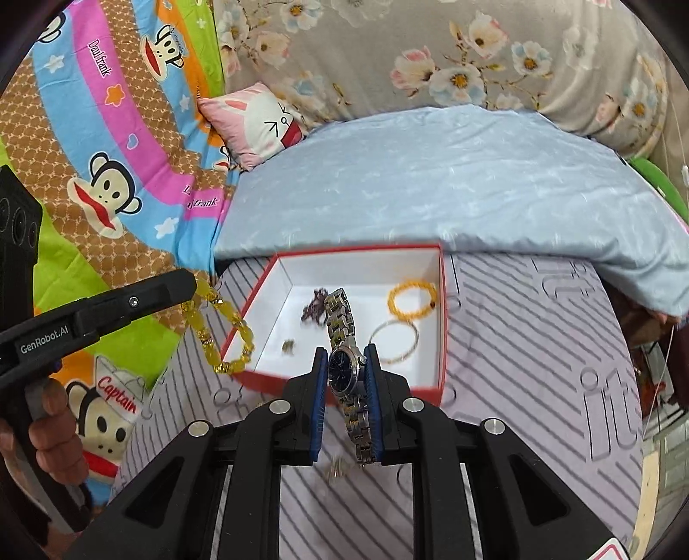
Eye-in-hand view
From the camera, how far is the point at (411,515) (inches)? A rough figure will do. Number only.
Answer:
7
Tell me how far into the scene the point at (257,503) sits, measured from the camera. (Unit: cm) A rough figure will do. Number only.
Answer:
4
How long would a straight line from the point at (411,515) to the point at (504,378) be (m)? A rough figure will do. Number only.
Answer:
0.16
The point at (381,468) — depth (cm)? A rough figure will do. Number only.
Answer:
21
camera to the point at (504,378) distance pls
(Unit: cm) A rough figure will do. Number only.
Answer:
23
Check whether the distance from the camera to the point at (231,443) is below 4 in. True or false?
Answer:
true
